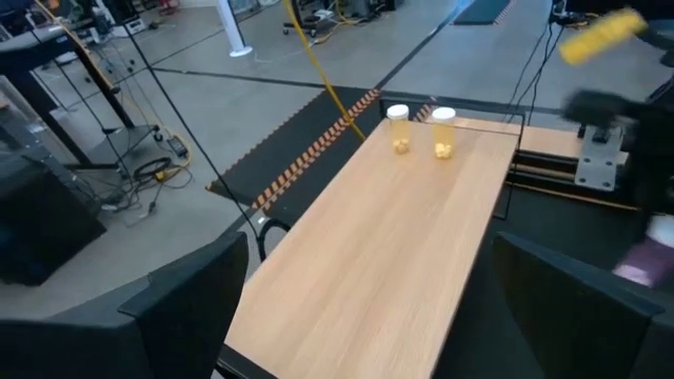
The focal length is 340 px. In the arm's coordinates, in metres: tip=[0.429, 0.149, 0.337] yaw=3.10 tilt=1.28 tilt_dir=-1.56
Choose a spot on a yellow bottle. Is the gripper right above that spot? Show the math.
Yellow bottle: at (398, 111)
Where the gripper would land: below the image
Gap right in the image ≈ 0.044 m
Gap up in the image ≈ 0.329 m
Image right, in the arm's axes = (cos(yaw), sin(yaw)) = (cos(3.10), sin(3.10)) = (-0.999, 0.042)
Image up, in the arm's axes = (-sin(yaw), cos(yaw)) = (-0.042, -0.999)
Move = gap right · image right + gap up · image up = 0.044 · (-0.999, 0.042) + 0.329 · (-0.042, -0.999) = (-0.058, -0.327) m
Goal = tip + move = (0.429, 0.149) + (-0.058, -0.327) = (0.371, -0.178) m
Distance to move = √((-0.058)² + (-0.327)²) = 0.332 m
Lined up (within 0.02 m)? 0.332 ≥ 0.02, so no
